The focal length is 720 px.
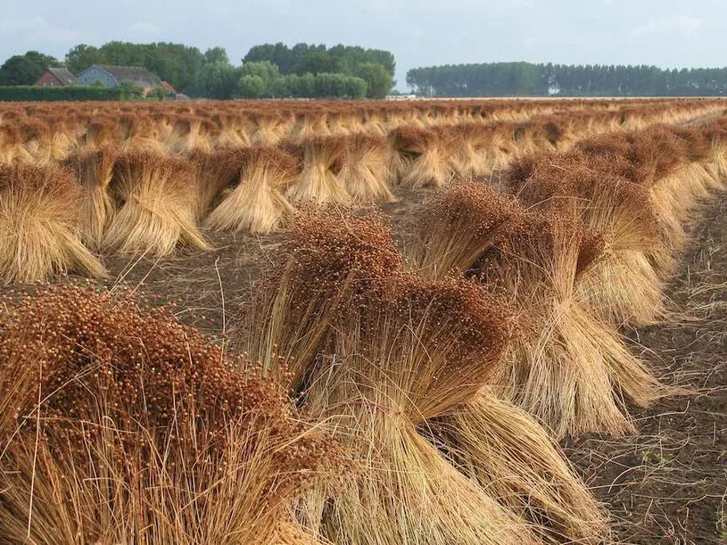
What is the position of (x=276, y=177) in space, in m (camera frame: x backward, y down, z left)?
(-9.40, -1.23, 1.13)

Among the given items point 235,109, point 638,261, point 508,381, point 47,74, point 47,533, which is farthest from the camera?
point 47,74

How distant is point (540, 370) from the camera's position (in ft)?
13.9

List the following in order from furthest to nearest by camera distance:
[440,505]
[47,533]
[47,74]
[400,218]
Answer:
[47,74], [400,218], [440,505], [47,533]

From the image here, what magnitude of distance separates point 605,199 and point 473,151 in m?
9.43

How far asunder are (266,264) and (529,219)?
170cm

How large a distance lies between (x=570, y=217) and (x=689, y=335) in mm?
1452

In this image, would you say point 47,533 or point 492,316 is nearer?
point 47,533

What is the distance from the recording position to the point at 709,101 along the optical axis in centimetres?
5814

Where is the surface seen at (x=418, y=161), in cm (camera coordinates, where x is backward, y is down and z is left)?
(-1356, -209, -103)

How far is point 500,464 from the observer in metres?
3.31

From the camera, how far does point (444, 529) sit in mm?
2775

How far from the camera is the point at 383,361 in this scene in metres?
3.03

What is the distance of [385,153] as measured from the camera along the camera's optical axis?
504 inches

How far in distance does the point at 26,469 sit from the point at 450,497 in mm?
1647

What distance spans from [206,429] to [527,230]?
2.94 metres

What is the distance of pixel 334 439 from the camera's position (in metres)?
2.39

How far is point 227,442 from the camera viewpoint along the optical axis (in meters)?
1.98

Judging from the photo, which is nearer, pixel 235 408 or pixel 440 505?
pixel 235 408

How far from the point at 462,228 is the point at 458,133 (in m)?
11.1

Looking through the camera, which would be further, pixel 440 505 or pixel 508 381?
pixel 508 381

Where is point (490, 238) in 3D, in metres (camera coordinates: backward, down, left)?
(-4.44, -0.21, -0.77)

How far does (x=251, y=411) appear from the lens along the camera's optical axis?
2041 mm
